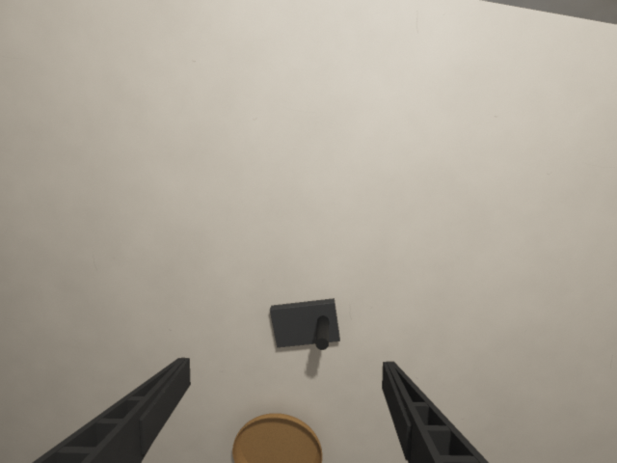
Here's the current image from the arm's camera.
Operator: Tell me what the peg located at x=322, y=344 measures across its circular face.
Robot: 0.013m
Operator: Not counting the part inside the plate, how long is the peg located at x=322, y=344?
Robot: 0.045m
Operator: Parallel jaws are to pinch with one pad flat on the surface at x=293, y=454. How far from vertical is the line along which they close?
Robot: 0°
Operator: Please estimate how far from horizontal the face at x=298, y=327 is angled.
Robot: 0°
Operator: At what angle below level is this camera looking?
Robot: 76°
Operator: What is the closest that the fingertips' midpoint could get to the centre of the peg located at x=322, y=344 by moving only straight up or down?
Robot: 0.108m
